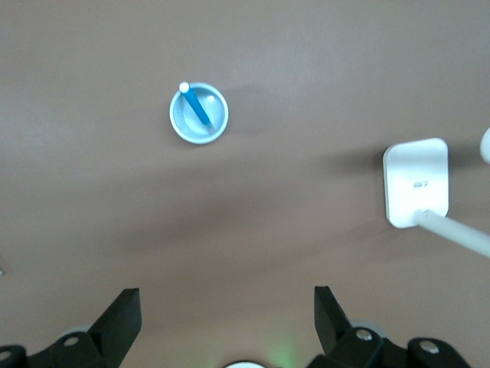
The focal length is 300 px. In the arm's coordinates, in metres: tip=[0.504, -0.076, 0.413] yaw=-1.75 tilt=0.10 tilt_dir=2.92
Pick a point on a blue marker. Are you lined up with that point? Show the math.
Blue marker: pixel (184, 88)
Where the gripper would land: (239, 169)
Error right in the picture ≈ -0.077 m
Error up in the picture ≈ 0.139 m
Picture right, in the arm's axes = (cos(yaw), sin(yaw)) = (cos(-1.75), sin(-1.75)) = (-0.178, -0.984)
Picture up, in the arm's axes = (-sin(yaw), cos(yaw)) = (0.984, -0.178)
Move = error right × picture right + error up × picture up = -0.077 × (-0.178, -0.984) + 0.139 × (0.984, -0.178) = (0.150, 0.051) m
Goal = tip + move = (0.504, -0.076) + (0.150, 0.051) = (0.654, -0.025) m
Length of the move = √(0.150² + 0.051²) = 0.158 m
Lined up (within 0.02 m)? 0.158 ≥ 0.02, so no
